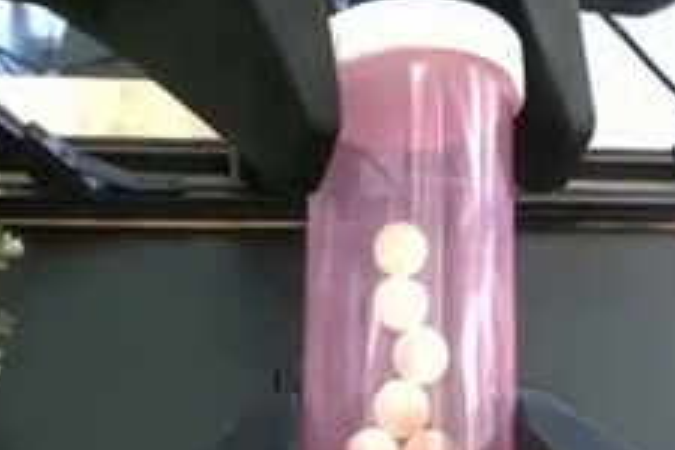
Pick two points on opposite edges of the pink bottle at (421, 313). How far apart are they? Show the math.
Actual size ≈ 2.2 cm
Opposite edges: (307, 313), (511, 313)
Size in pixels = 511 − 307 = 204 px
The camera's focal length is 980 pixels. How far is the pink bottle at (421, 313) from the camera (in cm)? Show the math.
Distance = focal length × actual size ÷ size in pixels = 980 × 2.2 ÷ 204 = 10.6 cm
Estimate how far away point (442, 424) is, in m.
0.098
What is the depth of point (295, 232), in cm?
67.8
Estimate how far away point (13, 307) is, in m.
0.590
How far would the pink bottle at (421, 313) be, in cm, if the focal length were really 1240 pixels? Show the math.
Distance = focal length × actual size ÷ size in pixels = 1240 × 2.2 ÷ 204 = 13.4 cm
